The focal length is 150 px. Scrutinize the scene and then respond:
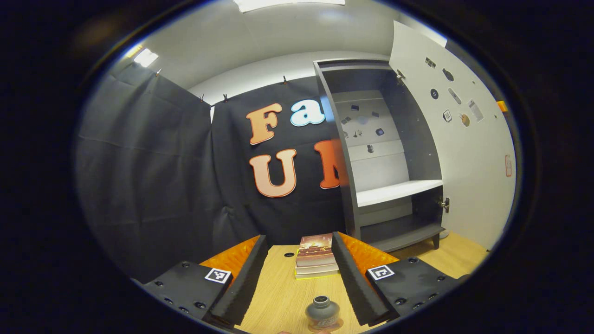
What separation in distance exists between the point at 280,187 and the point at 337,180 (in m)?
0.338

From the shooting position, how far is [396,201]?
589 millimetres

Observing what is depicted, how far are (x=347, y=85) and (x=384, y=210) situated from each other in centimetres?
72.6

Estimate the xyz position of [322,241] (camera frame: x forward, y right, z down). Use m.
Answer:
(0.598, 0.120, 0.387)

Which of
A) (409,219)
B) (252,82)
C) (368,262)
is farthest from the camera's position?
(252,82)

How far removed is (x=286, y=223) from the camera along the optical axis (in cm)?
86.7

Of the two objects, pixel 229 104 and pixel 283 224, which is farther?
pixel 229 104

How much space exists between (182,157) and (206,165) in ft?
0.721

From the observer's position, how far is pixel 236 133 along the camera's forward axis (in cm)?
99.3

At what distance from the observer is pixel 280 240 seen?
0.867 metres

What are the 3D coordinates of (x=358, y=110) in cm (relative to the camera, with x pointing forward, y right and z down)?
(68.4, 32.8, -34.8)

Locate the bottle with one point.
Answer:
(322, 313)

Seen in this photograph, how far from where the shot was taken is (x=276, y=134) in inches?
36.04

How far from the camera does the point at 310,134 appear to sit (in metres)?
0.863

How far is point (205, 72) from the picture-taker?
65.47 inches

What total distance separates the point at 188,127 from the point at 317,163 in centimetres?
90.8

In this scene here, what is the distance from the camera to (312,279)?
1.420 feet

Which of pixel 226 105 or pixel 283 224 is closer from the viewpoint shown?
pixel 283 224
